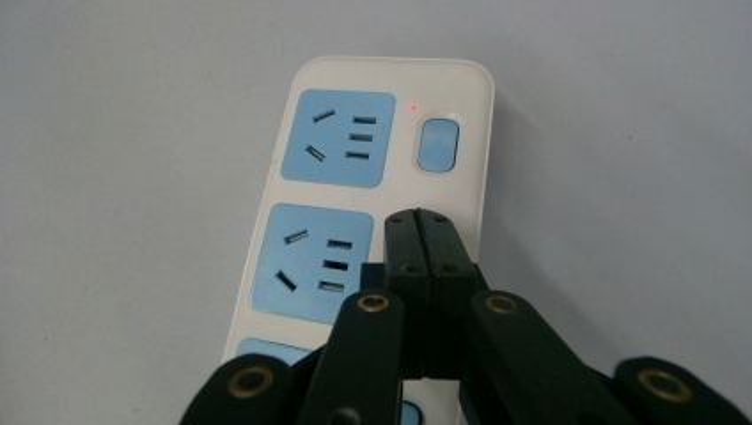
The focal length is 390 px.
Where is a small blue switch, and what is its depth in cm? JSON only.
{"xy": [440, 137], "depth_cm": 12.0}
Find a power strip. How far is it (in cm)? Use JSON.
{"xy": [382, 149], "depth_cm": 12.2}
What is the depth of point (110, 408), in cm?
14.7
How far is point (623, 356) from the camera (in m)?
0.121
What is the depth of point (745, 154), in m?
0.129
